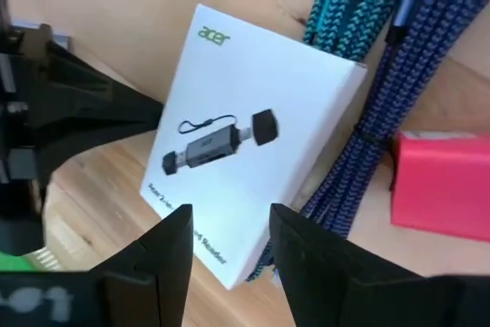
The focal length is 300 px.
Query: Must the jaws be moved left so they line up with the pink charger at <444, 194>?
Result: no
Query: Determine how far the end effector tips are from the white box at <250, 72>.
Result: 6.1 cm
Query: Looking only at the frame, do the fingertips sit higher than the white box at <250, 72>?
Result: no
